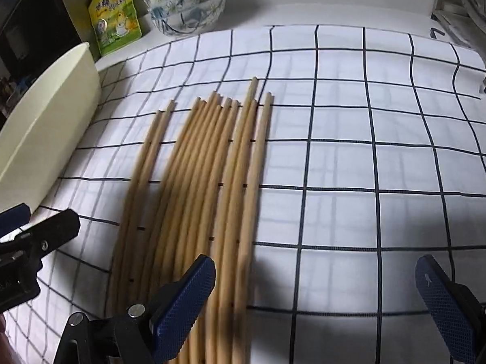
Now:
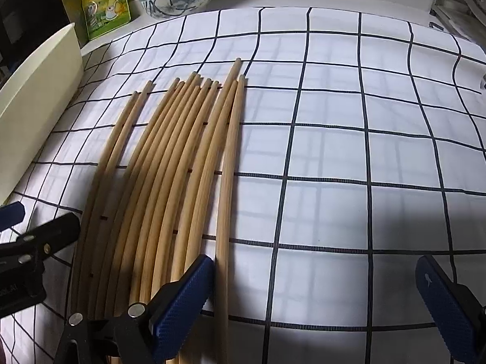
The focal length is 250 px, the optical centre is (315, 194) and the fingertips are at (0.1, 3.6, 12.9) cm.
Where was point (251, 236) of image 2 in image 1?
[277, 239]
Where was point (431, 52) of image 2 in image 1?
[431, 63]
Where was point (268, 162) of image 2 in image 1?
[289, 175]
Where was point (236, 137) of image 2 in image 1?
[259, 153]
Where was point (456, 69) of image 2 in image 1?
[456, 77]
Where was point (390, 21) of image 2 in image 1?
[392, 35]
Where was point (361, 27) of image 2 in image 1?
[365, 42]
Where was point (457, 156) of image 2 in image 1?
[456, 162]
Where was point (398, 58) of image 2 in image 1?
[401, 70]
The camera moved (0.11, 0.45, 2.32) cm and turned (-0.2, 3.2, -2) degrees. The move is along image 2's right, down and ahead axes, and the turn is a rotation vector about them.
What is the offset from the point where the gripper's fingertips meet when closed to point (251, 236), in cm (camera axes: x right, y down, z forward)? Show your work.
Same point in image 1: (277, 239)
Lens distortion: too large to triangulate
Depth by eye ≈ 12.3 cm
Right of the camera ≈ -3.3 cm
Down from the camera ≈ 2.1 cm
Offset = (right, down, depth) − fingertips = (-3.3, 2.1, 12.3) − (0.1, 3.6, 12.9) = (-3.4, -1.5, -0.6) cm
Between the fingers? maybe
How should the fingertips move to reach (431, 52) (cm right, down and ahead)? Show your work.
Same point in image 1: (431, 63)
Lens distortion: too large to triangulate
Depth by eye ≈ 18.3 cm
Right of the camera ≈ 10.5 cm
Down from the camera ≈ -12.9 cm
Offset = (right, down, depth) − fingertips = (10.5, -12.9, 18.3) − (0.1, 3.6, 12.9) = (10.4, -16.5, 5.4) cm
Between the fingers? no
